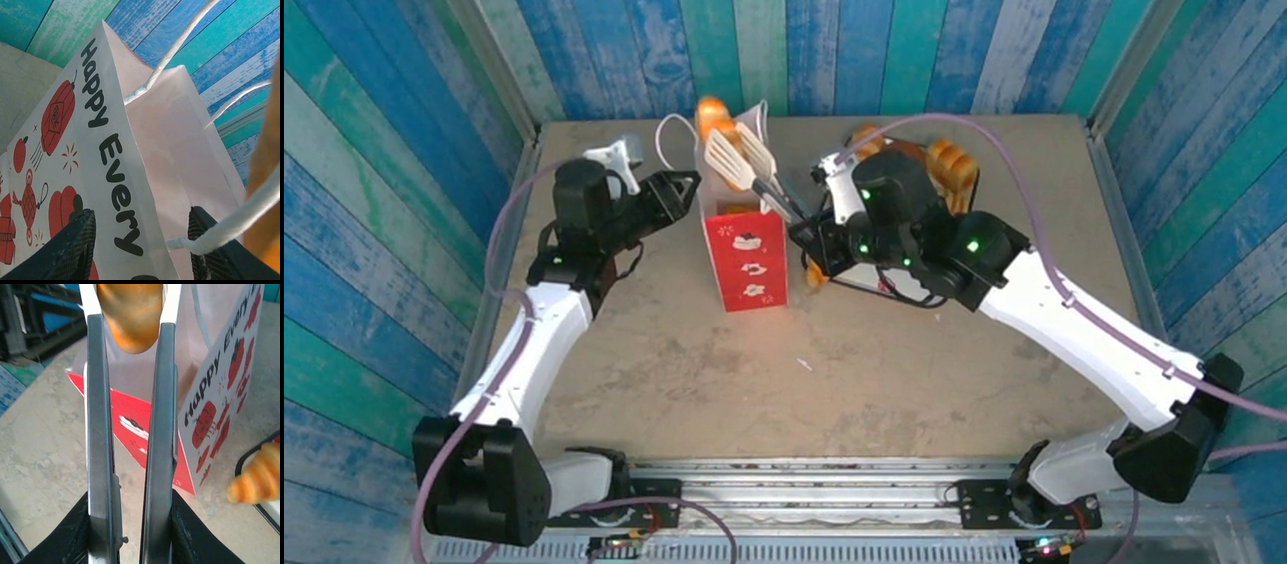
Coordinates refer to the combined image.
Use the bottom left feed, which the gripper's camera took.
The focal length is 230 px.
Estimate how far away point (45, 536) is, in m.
0.416
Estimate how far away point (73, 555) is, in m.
0.064
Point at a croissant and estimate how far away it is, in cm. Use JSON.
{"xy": [273, 473], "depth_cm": 29.9}
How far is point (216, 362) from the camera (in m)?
0.190
